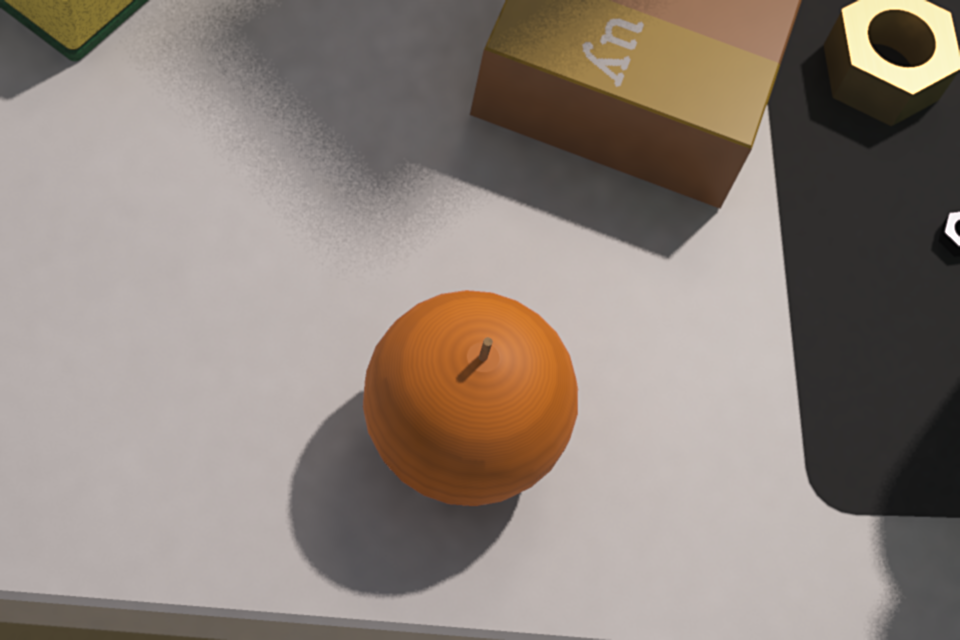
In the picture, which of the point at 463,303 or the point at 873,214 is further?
the point at 873,214

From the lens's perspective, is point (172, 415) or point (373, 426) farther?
point (172, 415)

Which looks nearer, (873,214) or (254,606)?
(254,606)

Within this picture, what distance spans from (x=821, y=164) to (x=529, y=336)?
0.504 ft

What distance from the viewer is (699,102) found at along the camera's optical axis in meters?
0.495

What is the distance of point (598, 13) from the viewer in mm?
504

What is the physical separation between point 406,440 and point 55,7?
182 millimetres

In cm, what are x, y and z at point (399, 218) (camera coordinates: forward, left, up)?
(50.9, 2.6, 3.2)

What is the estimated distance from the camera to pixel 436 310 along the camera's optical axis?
1.443 ft

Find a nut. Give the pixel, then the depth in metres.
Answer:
(880,78), 0.531 metres

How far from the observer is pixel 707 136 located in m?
0.493

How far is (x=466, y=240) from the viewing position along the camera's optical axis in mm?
508

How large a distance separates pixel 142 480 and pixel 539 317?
124 millimetres

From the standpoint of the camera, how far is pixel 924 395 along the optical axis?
504mm

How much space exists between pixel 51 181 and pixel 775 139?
0.781 feet

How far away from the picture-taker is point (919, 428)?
1.637 ft

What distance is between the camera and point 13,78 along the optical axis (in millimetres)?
513

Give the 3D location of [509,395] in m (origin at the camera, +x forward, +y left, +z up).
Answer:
(0.427, -0.008, -0.020)
